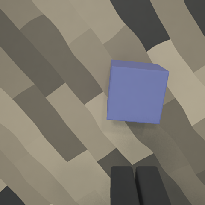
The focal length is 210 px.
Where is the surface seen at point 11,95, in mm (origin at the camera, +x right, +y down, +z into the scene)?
(-69, -5, 160)

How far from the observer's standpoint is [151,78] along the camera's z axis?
0.119 m

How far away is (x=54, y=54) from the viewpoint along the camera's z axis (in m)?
0.149

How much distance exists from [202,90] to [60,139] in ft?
0.382

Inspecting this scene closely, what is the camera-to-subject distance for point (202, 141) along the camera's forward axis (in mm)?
168

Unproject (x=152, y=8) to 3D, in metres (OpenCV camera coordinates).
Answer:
(0.033, -0.062, 0.138)

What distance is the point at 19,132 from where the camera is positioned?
0.556 ft

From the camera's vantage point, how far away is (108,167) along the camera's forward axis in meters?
0.178

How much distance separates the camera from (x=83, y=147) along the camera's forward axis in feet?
0.565

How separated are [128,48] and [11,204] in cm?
17.1

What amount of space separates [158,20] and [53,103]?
96 millimetres

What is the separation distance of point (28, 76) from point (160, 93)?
95mm

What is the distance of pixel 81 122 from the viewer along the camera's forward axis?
165 mm

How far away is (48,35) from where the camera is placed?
0.145 meters

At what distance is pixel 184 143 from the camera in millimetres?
169

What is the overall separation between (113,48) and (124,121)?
0.057 metres

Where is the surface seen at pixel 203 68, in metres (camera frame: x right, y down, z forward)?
(0.073, -0.024, 0.149)
